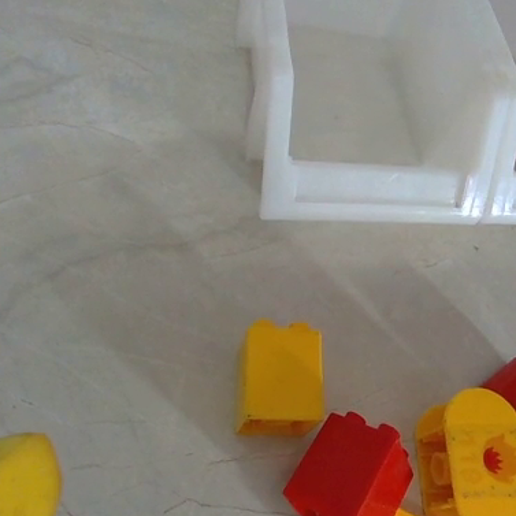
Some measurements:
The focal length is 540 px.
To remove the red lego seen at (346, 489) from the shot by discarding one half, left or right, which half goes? right
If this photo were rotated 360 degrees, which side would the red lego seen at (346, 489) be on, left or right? right
